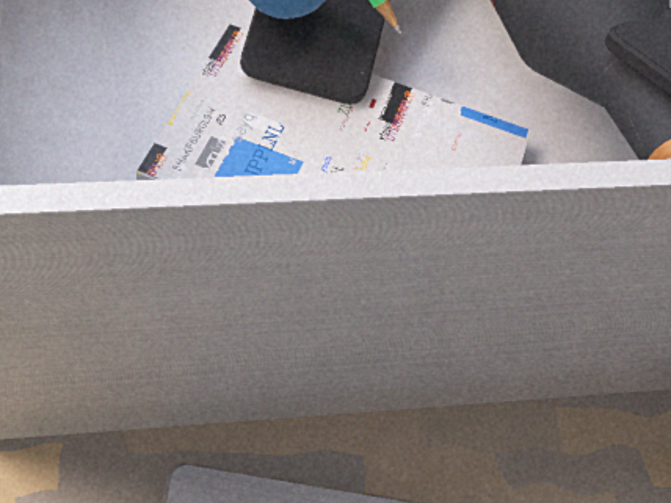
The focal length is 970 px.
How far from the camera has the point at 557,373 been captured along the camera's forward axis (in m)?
0.469

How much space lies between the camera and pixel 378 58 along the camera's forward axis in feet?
1.982

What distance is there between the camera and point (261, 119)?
1.770ft

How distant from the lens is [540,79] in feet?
2.026

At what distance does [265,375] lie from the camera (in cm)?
41.9

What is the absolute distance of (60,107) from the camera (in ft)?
1.765

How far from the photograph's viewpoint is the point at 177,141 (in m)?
0.520

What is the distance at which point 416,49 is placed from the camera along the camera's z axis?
61.5cm

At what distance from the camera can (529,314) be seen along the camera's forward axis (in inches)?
16.28
